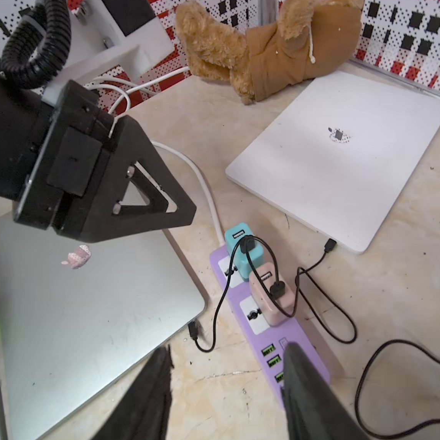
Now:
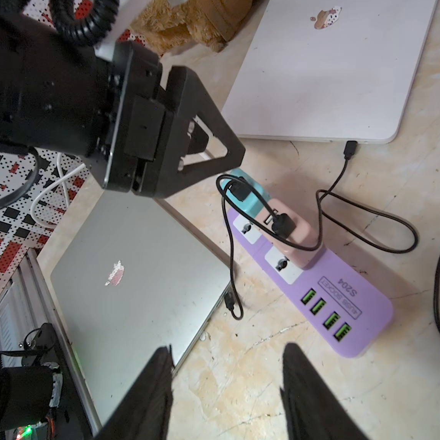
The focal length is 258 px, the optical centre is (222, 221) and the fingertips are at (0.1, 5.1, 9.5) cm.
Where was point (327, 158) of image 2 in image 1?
[310, 243]
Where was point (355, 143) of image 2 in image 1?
[334, 243]
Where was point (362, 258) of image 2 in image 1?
[314, 335]
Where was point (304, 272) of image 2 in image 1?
[270, 328]
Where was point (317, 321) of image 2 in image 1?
[270, 373]
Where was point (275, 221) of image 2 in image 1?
[276, 285]
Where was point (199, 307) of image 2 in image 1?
[164, 325]
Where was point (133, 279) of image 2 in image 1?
[99, 271]
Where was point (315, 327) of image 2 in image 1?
[267, 377]
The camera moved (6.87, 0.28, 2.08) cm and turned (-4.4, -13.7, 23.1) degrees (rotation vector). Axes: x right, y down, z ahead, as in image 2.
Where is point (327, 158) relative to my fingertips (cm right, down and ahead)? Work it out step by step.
In image 1: (310, 243)
Lens distortion: small
With the camera's turn undone = (310, 243) rotated by (4.4, 13.7, -23.1) degrees = (383, 171)
Disparity in x = 383 - 327 = 56 px
Pixels from centre = 383 - 222 = 161 px
Depth = (focal length * move right - pixels from centre * move ahead) / disparity = (258 * 6.87 - 161 * 2.08) / 56 = (1772.46 - 334.88) / 56 = 1437.58 / 56 = 25.7 cm
Right of the camera ≈ 10.4 cm
Down from the camera ≈ -5.8 cm
From the fingertips = (right, down, depth) - fingertips = (10.4, -5.8, 25.7) - (0.1, 5.1, 9.5) = (10.3, -10.9, 16.2) cm
Between the fingers? no
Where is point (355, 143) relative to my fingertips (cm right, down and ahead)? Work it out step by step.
In image 1: (334, 243)
Lens distortion: small
With the camera's turn undone = (334, 243) rotated by (4.4, 13.7, -23.1) degrees = (412, 159)
Disparity in x = 412 - 355 = 57 px
Pixels from centre = 412 - 222 = 190 px
Depth = (focal length * move right - pixels from centre * move ahead) / disparity = (258 * 6.87 - 190 * 2.08) / 57 = (1772.46 - 395.2) / 57 = 1377.26 / 57 = 24.2 cm
Right of the camera ≈ 12.5 cm
Down from the camera ≈ -6.8 cm
From the fingertips = (right, down, depth) - fingertips = (12.5, -6.8, 24.2) - (0.1, 5.1, 9.5) = (12.4, -11.9, 14.7) cm
Between the fingers? no
